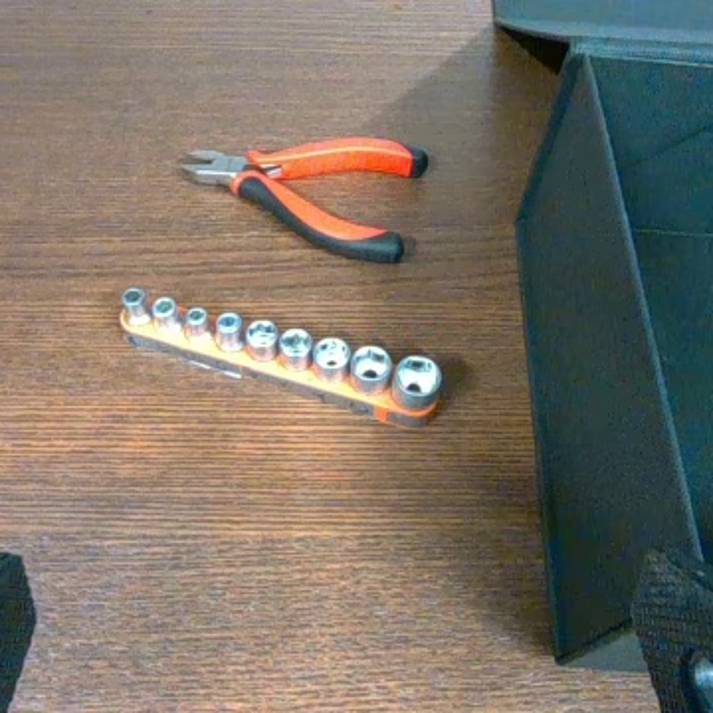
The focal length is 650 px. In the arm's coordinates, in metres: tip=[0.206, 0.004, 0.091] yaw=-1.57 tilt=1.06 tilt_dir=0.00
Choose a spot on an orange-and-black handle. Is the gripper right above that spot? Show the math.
Orange-and-black handle: pixel (357, 240)
Going straight down, the gripper lands at: (330, 686)
Error right in the image ≈ 0.008 m
Error up in the image ≈ 0.162 m
Image right, in the arm's axes = (cos(yaw), sin(yaw)) = (cos(-1.57), sin(-1.57)) = (0.001, -1.000)
Image up, in the arm's axes = (-sin(yaw), cos(yaw)) = (1.000, 0.001)
Move = error right × image right + error up × image up = 0.008 × (0.001, -1.000) + 0.162 × (1.000, 0.001) = (0.162, -0.008) m
Goal = tip + move = (0.206, 0.004) + (0.162, -0.008) = (0.368, -0.004) m
Length of the move = √(0.162² + (-0.008)²) = 0.162 m
Lined up (within 0.02 m)? 0.162 ≥ 0.02, so no
